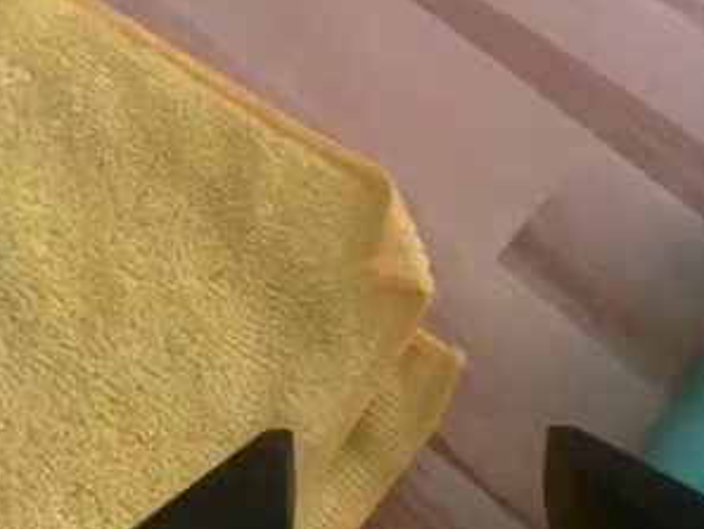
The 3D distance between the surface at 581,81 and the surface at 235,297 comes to 10.9cm.
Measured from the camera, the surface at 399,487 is 17.9cm away.
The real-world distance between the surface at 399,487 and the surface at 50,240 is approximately 10.9cm.
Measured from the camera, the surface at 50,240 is 19.9cm away.
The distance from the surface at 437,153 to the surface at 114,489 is 11.8cm.
